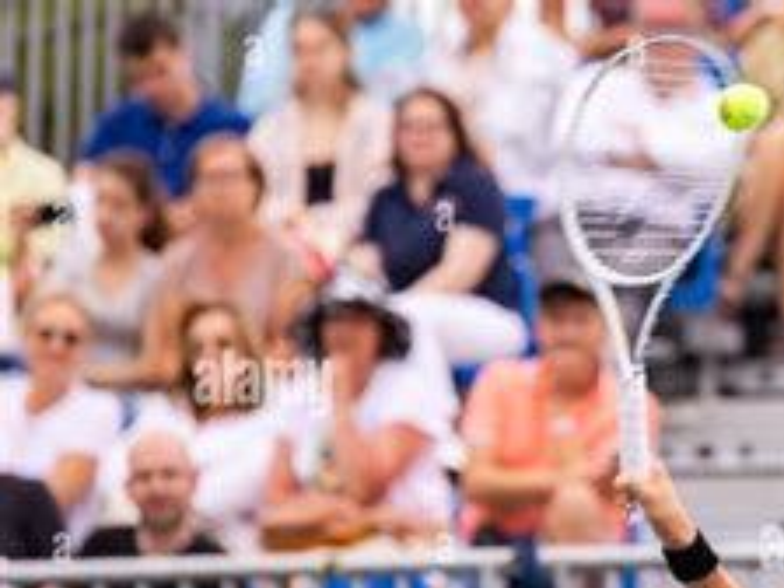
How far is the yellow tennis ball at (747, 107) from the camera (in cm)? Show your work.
Endpoints: (716, 106), (772, 106)
True size ~ 9.7 cm
Size in pixels = 772 - 716 = 56 px
Focal length ~ 4910 px
Distance = focal length * true size / size in pixels = 4910 * 9.7 / 56 = 850.5 cm
